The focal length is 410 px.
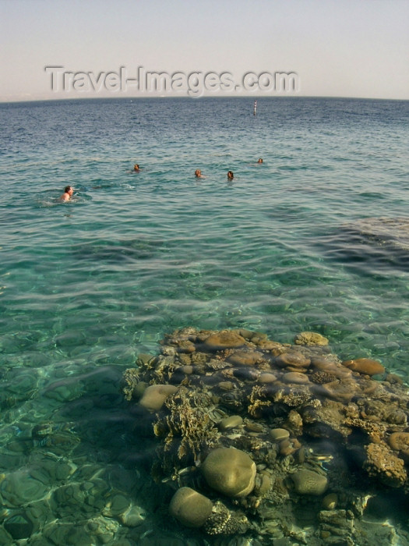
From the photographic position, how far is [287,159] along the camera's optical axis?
33.7 m

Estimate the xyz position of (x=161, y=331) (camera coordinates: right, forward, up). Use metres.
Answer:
(-1.05, 9.91, -1.42)

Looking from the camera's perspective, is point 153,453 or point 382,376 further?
point 382,376

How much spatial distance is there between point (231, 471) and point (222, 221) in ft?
44.9

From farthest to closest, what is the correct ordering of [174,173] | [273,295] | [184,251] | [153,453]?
[174,173] > [184,251] > [273,295] > [153,453]

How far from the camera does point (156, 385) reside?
25.1 ft

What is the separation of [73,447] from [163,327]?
390 cm

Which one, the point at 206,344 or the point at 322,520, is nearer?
the point at 322,520

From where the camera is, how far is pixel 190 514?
5266 mm

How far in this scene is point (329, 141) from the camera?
45.1 meters

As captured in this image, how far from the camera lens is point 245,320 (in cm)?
1023

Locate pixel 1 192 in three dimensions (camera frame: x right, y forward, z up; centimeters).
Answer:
(-1212, 2422, 481)

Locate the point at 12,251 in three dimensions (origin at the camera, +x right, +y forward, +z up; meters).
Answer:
(-7.02, 14.83, 0.78)

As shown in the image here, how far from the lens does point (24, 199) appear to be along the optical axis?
22.4 meters

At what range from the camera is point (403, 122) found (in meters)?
72.2

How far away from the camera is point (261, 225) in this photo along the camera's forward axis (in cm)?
1752

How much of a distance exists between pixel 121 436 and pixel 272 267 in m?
7.89

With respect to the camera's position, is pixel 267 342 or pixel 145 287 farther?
pixel 145 287

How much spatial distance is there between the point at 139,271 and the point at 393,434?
881 cm

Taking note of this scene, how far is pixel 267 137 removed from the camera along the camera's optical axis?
1908 inches

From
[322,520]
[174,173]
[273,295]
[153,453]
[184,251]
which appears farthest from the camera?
[174,173]

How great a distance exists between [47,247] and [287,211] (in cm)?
1085

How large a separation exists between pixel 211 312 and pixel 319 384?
374cm
